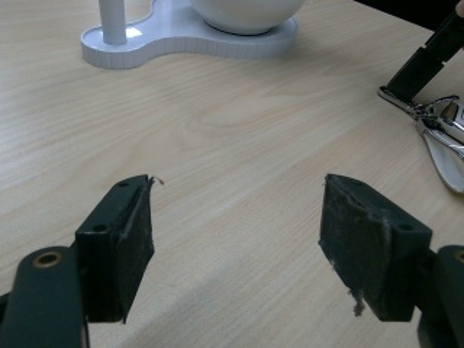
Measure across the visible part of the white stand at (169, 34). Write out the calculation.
Real size ≈ 21.5 cm
Opposite edges: (81, 34), (295, 34)
Apparent size = 295 - 81 = 214 px
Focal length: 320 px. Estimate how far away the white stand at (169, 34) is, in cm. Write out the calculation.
Depth = focal length · real size / apparent size = 320 · 21.5 / 214 = 32.1 cm
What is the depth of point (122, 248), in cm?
7.4
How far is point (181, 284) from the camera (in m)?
0.143
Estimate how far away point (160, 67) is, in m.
0.280
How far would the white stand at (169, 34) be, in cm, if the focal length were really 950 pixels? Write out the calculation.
Depth = focal length · real size / apparent size = 950 · 21.5 / 214 = 95.4 cm
